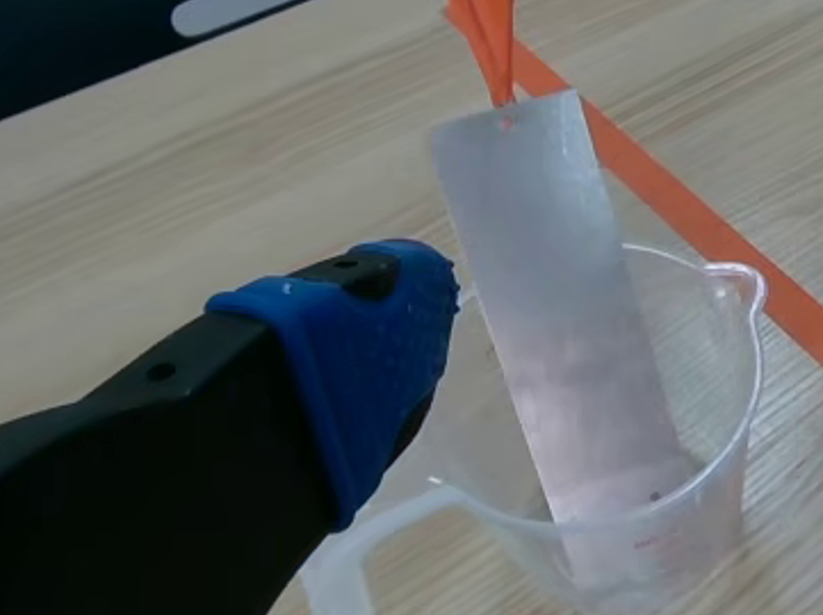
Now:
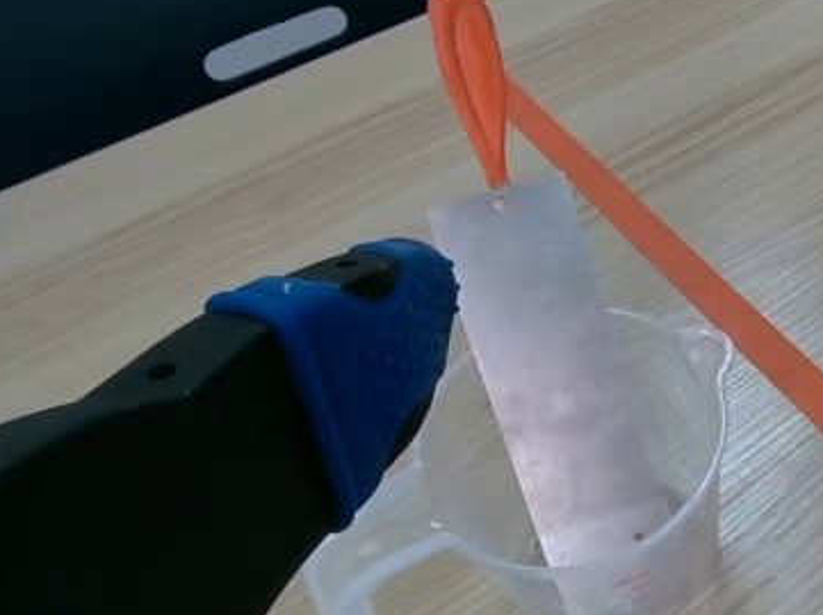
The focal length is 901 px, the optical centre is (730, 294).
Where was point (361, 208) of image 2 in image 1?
[342, 158]
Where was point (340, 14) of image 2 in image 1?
out of view
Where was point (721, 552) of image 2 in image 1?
[744, 515]
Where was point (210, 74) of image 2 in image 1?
[177, 28]
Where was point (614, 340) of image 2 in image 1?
[630, 279]
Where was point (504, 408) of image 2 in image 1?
[510, 356]
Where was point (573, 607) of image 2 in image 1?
[584, 574]
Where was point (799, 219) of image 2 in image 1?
[813, 169]
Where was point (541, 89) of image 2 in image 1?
[534, 38]
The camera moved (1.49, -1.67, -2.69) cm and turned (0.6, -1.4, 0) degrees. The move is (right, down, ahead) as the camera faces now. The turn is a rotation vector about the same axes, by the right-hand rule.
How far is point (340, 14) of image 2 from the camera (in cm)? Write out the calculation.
Same point in image 1: out of view, so can't triangulate
Estimated depth ≈ 71.5 cm
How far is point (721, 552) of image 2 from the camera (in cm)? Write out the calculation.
Same point in image 1: (744, 515)
Lens distortion: small
Corrected for the turn = (744, 515) rotated by (-0.6, 1.4, 0) degrees = (766, 525)
Disparity in x = 766 - 721 = 45 px
Pixels from centre = 766 - 730 = 36 px
Depth = (focal length * move right - pixels from centre * move ahead) / disparity = (901 * 1.49 - 36 * (-2.69)) / 45 = (1342.49 - (-96.84)) / 45 = 1439.33 / 45 = 32.0 cm
